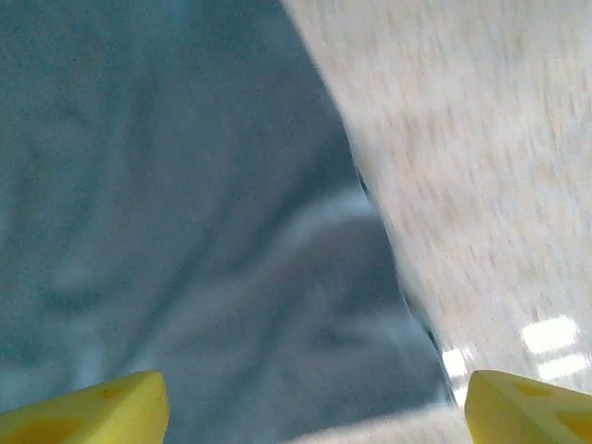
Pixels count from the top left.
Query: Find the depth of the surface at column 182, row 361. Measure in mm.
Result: 238 millimeters.
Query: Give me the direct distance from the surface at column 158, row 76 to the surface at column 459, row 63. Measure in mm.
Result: 140 millimeters.
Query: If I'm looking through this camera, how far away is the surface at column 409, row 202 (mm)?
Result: 189 millimeters.
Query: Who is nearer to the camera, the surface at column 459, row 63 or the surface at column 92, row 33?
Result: The surface at column 459, row 63.
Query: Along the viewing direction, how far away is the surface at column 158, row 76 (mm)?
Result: 207 millimeters.
